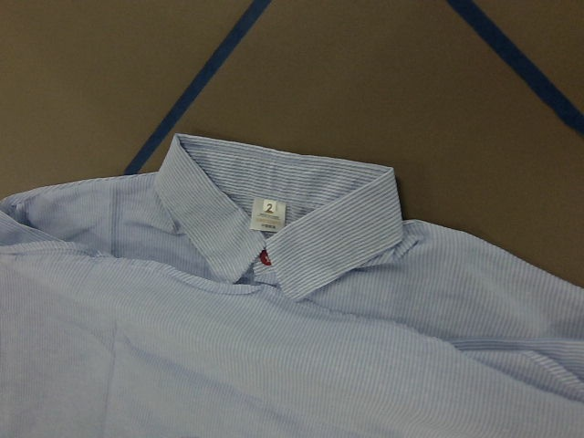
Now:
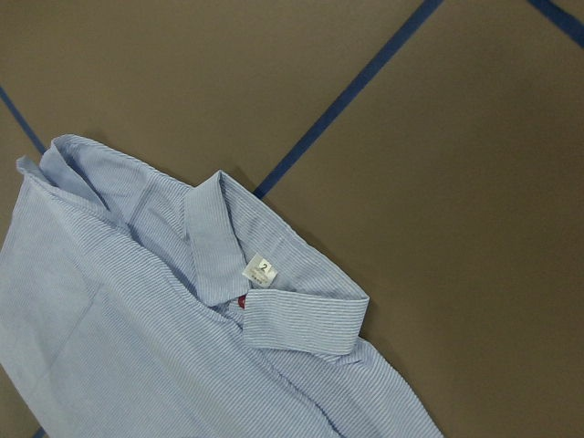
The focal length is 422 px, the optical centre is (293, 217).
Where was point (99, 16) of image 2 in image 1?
out of view
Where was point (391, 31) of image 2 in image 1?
out of view
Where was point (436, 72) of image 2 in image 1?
[310, 25]
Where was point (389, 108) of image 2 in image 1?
[265, 63]
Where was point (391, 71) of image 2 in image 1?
[265, 23]
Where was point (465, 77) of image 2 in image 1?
[338, 30]
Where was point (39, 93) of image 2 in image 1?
out of view
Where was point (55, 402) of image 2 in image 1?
out of view
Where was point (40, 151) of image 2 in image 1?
out of view
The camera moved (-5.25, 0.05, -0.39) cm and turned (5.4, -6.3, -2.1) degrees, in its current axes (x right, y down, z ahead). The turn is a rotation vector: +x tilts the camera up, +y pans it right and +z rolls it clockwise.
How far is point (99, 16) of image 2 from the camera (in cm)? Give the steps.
Same point in image 1: out of view, so can't triangulate
Depth ≈ 40.7 cm
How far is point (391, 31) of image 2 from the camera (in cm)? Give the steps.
Same point in image 1: out of view, so can't triangulate
Depth ≈ 30.0 cm
